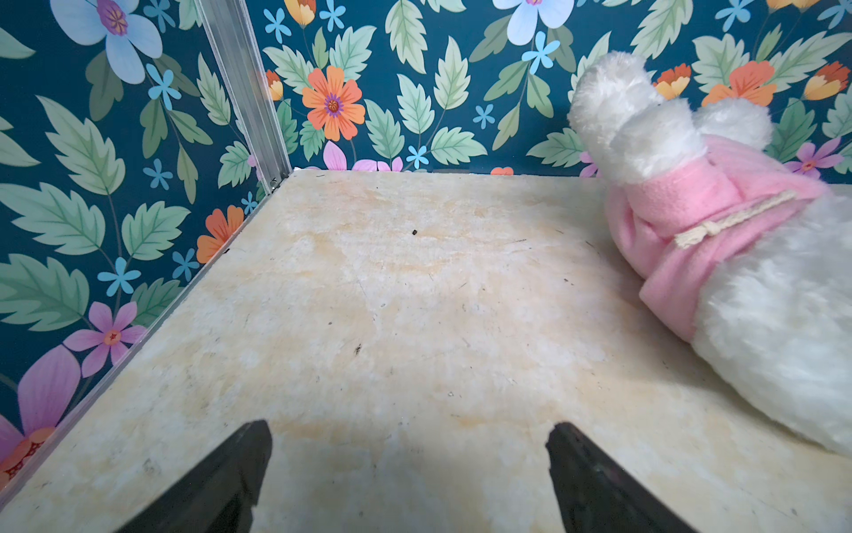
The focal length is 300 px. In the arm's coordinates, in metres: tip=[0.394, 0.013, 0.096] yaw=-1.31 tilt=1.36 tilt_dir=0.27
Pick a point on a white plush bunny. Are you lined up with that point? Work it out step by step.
White plush bunny: at (719, 240)
Spot straight below the gripper: (417, 518)
Error right in the image ≈ 0.179 m
Error up in the image ≈ 0.102 m
Image right, in the arm's axes = (cos(yaw), sin(yaw)) = (cos(-1.31), sin(-1.31)) = (0.258, -0.966)
Image up, in the arm's axes = (-sin(yaw), cos(yaw)) = (0.966, 0.258)
Move = error right × image right + error up × image up = 0.179 × (0.258, -0.966) + 0.102 × (0.966, 0.258) = (0.145, -0.147) m
Goal = tip + move = (0.394, 0.013) + (0.145, -0.147) = (0.539, -0.134) m
Length of the move = √(0.145² + (-0.147)²) = 0.206 m
Lined up (within 0.02 m)? 0.206 ≥ 0.02, so no
